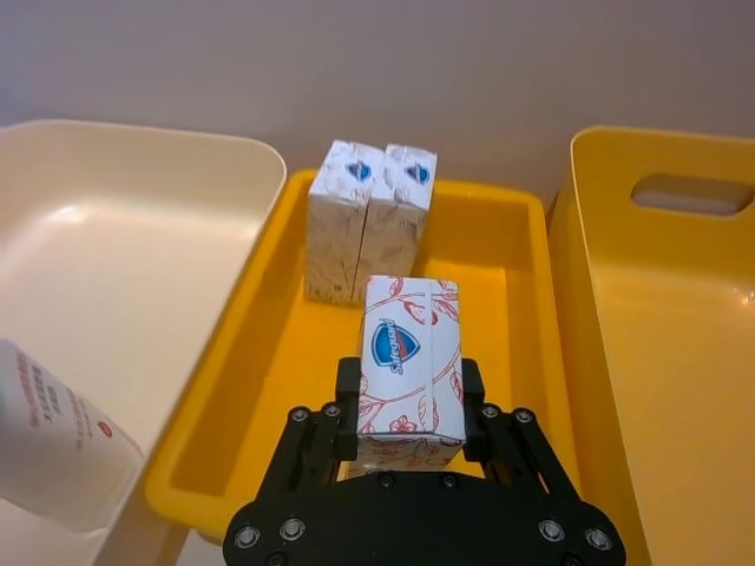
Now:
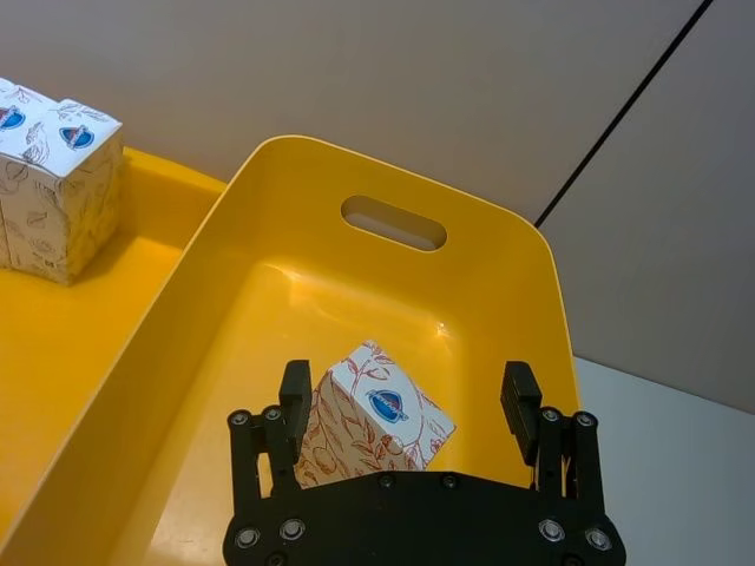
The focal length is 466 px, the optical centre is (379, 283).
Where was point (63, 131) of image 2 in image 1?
[407, 171]
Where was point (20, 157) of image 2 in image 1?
[392, 199]
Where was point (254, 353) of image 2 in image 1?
hidden
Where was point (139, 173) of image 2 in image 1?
[443, 199]
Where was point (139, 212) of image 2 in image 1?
[435, 236]
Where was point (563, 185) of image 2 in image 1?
out of view
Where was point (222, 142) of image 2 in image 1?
[509, 153]
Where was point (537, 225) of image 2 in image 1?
out of view
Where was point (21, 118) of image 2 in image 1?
[368, 168]
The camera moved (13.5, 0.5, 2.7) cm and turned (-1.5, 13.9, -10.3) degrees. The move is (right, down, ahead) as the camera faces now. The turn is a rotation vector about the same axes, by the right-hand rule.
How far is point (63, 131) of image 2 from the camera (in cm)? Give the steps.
Same point in image 1: (407, 171)
Lens distortion: small
With the camera's turn undone = (407, 171) rotated by (1.5, -13.9, 10.3) degrees = (315, 154)
Parallax in x = 315 - 63 = 252 px
Pixels from centre = 315 - 379 = -64 px
Depth = (focal length * move right - pixels from centre * move ahead) / parallax = (466 * 13.5 - (-64) * 2.7) / 252 = (6291 - (-172.8)) / 252 = 6463.8 / 252 = 25.7 cm
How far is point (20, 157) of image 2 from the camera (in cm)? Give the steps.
Same point in image 1: (392, 199)
Lens distortion: small
With the camera's turn undone = (392, 199) rotated by (1.5, -13.9, 10.3) degrees = (294, 178)
Parallax in x = 294 - 20 = 274 px
Pixels from centre = 294 - 379 = -85 px
Depth = (focal length * move right - pixels from centre * move ahead) / parallax = (466 * 13.5 - (-85) * 2.7) / 274 = (6291 - (-229.5)) / 274 = 6520.5 / 274 = 23.8 cm
